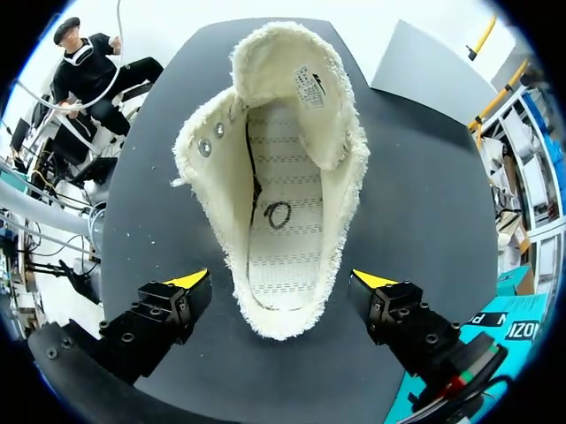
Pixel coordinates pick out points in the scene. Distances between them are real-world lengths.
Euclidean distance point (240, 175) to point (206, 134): 5.2 centimetres
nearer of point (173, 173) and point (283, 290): point (283, 290)
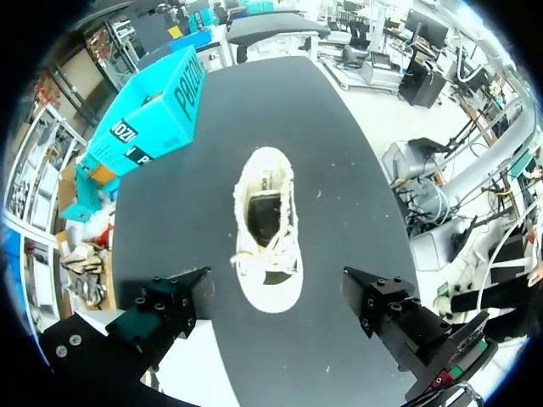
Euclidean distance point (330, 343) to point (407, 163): 97.2 centimetres
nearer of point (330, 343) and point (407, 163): point (330, 343)
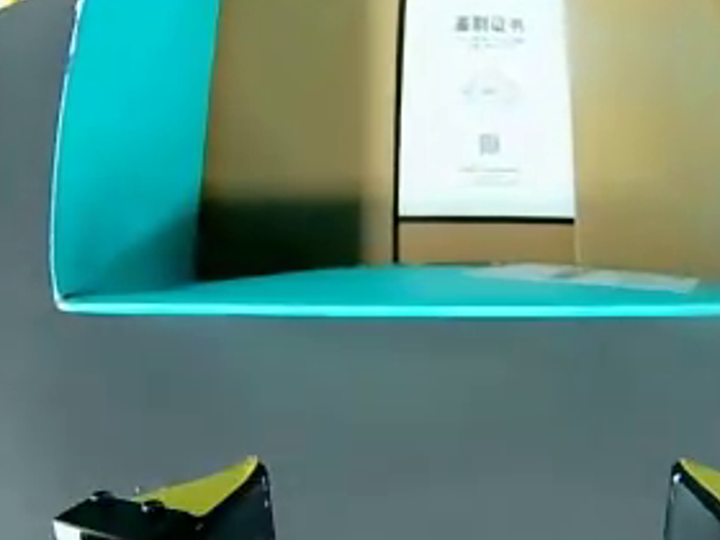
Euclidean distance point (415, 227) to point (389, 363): 9.0 centimetres
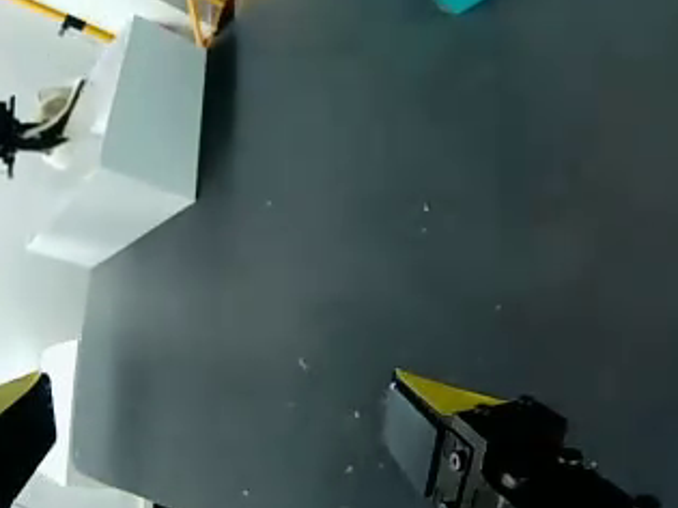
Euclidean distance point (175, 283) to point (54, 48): 177.1 centimetres
